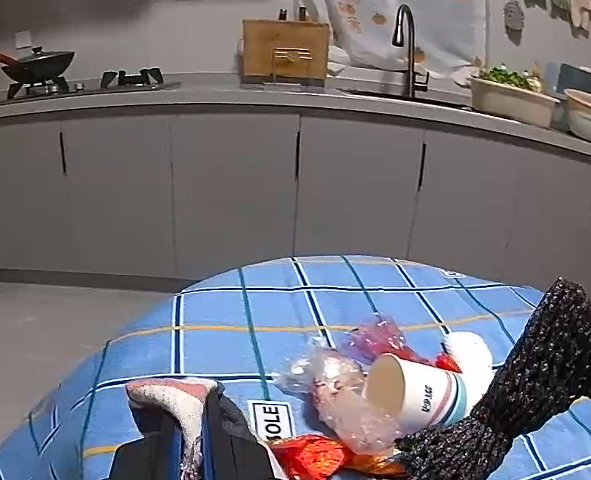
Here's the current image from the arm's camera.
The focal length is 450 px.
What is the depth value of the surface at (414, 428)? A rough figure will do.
0.3 m
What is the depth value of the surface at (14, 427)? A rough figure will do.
1.0 m
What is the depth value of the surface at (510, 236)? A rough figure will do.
1.6 m
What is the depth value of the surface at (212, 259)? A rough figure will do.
1.7 m
